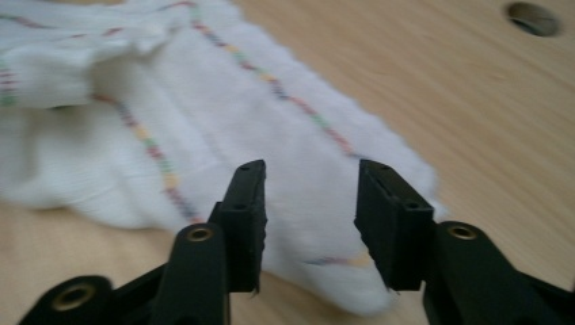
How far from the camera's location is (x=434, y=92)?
206 millimetres

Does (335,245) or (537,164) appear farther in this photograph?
(537,164)

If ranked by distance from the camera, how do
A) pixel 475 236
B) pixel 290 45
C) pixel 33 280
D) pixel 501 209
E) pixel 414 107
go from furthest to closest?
pixel 290 45, pixel 414 107, pixel 501 209, pixel 33 280, pixel 475 236

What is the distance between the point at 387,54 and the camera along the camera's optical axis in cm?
22.2

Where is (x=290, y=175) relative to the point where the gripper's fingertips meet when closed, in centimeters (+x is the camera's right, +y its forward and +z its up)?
(-0.7, 5.3, -0.1)

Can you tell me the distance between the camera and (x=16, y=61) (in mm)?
149

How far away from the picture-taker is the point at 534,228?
0.16 metres

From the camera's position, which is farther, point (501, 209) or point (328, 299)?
point (501, 209)

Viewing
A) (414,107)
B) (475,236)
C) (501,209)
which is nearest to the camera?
(475,236)

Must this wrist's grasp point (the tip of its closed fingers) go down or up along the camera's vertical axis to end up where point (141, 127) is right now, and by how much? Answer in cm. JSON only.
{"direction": "up", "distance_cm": 2.6}

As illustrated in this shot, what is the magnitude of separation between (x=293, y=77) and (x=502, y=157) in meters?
0.14

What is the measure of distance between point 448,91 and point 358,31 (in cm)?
8.2

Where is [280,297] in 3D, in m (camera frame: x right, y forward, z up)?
(-0.003, 0.135, -0.062)

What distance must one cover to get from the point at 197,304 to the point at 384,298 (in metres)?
0.10

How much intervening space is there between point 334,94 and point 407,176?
7.1cm

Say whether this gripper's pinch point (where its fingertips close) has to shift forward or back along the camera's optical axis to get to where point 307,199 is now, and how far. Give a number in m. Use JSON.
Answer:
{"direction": "forward", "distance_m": 0.044}

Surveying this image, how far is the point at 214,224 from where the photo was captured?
71 mm

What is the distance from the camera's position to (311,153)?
0.17m

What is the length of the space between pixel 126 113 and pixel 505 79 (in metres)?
0.26

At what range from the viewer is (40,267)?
133 mm

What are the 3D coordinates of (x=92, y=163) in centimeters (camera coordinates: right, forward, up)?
(-10.3, 15.5, -0.1)

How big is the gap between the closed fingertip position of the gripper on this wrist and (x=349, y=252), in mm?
47

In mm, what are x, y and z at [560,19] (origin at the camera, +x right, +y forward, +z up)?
(244, 263, 127)

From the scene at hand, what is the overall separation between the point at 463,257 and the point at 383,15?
0.24 m

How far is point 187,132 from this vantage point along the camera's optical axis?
0.552 feet

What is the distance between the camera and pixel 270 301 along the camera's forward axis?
134mm

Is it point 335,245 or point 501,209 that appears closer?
point 335,245
